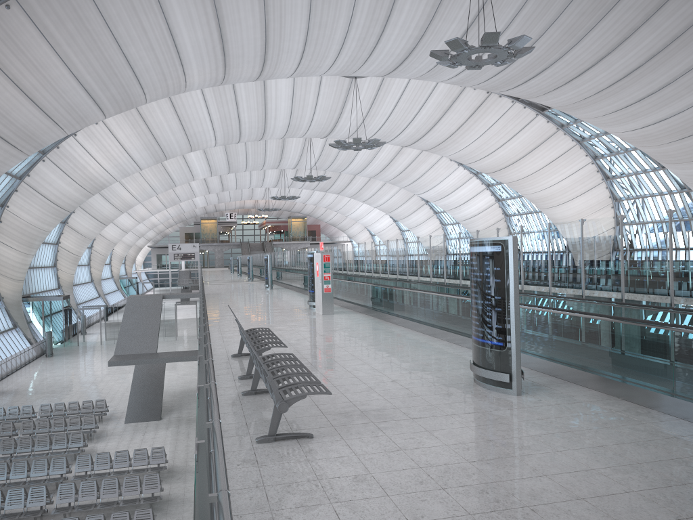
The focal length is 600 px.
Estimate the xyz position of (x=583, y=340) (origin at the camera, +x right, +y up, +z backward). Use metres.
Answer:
(3.00, -1.02, -7.59)

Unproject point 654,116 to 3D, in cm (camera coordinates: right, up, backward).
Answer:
(1765, 825, -3443)

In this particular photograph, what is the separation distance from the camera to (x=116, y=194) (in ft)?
197

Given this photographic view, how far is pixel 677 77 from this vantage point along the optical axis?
31450 mm

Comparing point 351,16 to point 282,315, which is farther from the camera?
point 351,16

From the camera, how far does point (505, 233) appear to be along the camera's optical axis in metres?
12.5

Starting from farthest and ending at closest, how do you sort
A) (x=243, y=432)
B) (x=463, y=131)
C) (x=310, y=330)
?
(x=463, y=131)
(x=310, y=330)
(x=243, y=432)

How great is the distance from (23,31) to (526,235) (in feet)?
67.2

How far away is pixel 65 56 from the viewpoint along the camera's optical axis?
2403 cm

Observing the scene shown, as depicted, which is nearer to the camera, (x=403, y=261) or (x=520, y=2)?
(x=403, y=261)

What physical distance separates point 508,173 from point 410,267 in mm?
37924

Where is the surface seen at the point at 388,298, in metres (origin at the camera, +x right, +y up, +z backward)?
(1.08, -0.99, -15.51)

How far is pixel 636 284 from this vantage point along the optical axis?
8.80 meters

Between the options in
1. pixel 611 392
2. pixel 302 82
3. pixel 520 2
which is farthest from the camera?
pixel 302 82

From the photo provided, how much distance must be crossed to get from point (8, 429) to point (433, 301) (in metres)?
20.6

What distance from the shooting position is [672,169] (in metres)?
39.8

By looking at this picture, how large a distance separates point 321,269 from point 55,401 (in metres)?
19.0

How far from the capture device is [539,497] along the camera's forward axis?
416 centimetres

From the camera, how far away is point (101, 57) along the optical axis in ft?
81.6

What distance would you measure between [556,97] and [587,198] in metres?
18.7

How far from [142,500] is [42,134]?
19.0 m

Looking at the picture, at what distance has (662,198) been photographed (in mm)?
46199

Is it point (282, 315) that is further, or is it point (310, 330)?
point (282, 315)
